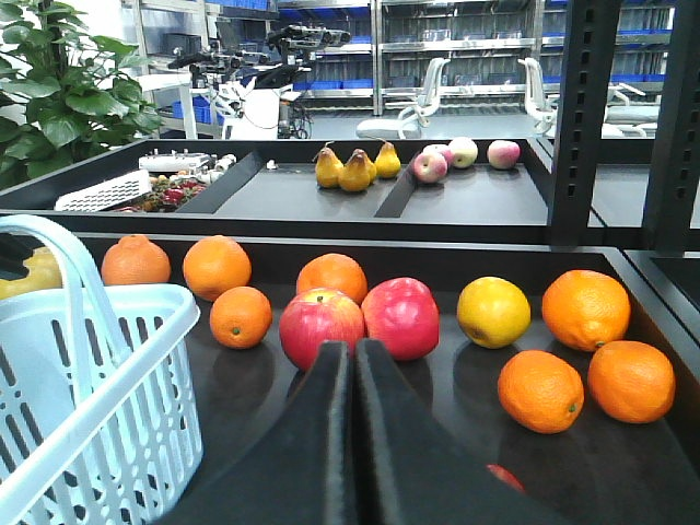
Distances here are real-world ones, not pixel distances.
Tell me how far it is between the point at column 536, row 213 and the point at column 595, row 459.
687 mm or so.
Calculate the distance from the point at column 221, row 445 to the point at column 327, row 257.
Around 276 mm, point to point.
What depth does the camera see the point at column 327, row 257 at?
702 mm from the camera.
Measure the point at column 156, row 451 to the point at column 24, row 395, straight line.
My estimate is 166 mm.
